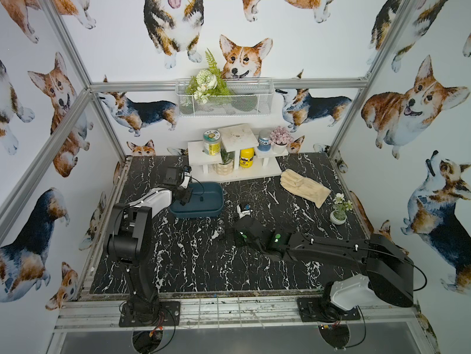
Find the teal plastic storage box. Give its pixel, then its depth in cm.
(206, 200), 105.4 cm
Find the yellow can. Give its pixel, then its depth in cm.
(247, 155), 109.5 cm
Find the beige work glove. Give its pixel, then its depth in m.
(311, 190), 1.084 m
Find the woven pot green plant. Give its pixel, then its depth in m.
(225, 168), 1.081 m
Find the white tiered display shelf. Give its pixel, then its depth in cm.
(240, 156), 109.9 cm
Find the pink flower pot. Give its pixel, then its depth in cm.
(279, 139), 94.6 cm
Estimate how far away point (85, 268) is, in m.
0.90
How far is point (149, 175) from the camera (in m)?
1.16
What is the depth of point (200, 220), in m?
0.99
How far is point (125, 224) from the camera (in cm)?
55.5
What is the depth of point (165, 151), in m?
1.26
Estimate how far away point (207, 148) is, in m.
0.99
